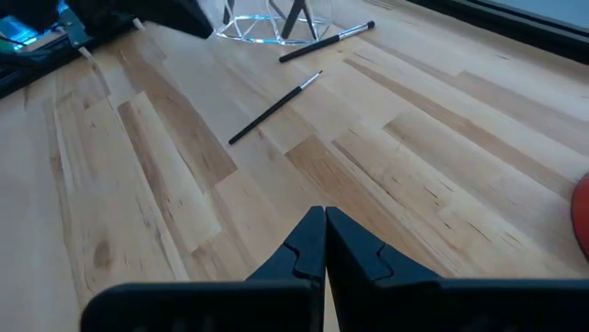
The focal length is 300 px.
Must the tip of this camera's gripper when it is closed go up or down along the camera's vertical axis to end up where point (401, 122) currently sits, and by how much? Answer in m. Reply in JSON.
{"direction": "up", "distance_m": 0.061}

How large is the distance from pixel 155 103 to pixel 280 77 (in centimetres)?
17.5

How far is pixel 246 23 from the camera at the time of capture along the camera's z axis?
46.9 cm

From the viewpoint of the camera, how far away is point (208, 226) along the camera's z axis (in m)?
0.275

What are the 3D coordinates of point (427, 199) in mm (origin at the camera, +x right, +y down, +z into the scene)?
(104, 27, 242)

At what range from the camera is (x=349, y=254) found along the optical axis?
0.073 metres

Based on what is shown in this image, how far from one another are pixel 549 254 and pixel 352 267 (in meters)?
0.206

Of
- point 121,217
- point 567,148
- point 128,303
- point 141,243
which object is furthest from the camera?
point 121,217

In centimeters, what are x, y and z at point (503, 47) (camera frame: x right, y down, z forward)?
(21.9, -12.7, 31.8)

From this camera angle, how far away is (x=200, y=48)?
1.514ft

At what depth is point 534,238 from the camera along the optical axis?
0.683 ft

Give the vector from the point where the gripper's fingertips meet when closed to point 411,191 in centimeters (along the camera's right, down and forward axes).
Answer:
(8.3, 0.3, 14.0)

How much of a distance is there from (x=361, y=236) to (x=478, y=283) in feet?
0.142

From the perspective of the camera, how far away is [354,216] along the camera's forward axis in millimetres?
248

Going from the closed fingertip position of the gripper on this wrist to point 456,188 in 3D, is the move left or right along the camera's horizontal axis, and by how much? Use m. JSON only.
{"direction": "right", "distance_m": 0.117}

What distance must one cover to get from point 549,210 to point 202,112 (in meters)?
0.355

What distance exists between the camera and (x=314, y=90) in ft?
1.137

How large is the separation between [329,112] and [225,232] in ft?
0.536

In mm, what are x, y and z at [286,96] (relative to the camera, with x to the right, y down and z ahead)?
(-16, -81, 347)

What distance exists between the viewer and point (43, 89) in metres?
0.501

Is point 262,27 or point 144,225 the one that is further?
point 262,27

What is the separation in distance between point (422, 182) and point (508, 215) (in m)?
0.065

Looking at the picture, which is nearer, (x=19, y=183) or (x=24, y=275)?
(x=24, y=275)

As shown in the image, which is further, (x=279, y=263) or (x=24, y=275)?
(x=24, y=275)

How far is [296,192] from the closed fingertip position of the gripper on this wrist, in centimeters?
16.6

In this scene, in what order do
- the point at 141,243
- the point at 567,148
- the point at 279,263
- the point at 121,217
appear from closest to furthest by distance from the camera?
the point at 279,263 < the point at 567,148 < the point at 141,243 < the point at 121,217

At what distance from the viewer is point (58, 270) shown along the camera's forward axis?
284 millimetres
